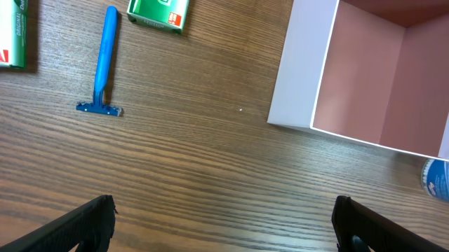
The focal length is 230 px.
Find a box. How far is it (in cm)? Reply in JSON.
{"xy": [161, 14], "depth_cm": 23.2}
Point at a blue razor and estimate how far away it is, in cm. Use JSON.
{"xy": [97, 108], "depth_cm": 23.9}
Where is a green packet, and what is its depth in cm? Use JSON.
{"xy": [15, 41], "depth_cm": 20.8}
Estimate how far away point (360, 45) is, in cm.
32.3
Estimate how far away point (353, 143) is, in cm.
33.1
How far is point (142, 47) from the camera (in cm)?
25.4
